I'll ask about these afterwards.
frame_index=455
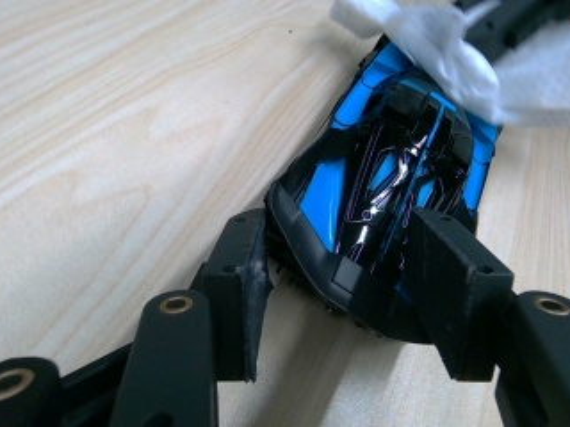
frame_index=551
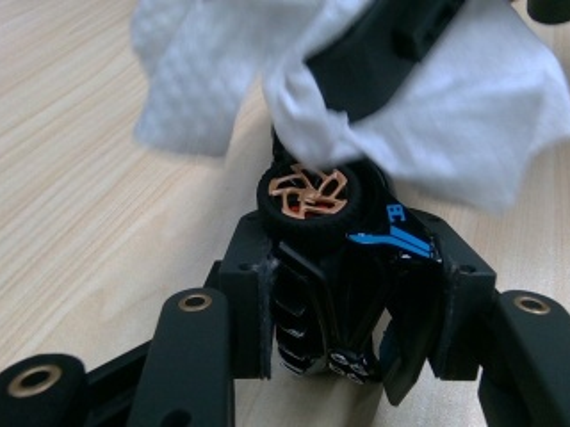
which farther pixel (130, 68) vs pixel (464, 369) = pixel (130, 68)
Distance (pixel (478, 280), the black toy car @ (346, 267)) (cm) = 2.6
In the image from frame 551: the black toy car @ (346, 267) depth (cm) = 8.2
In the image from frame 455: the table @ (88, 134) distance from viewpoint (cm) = 13.8
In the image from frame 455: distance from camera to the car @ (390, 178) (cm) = 10.1
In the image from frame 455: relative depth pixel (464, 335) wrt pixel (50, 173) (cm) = -5.8
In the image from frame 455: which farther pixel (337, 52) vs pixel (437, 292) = pixel (337, 52)
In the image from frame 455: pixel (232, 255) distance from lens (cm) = 7.6
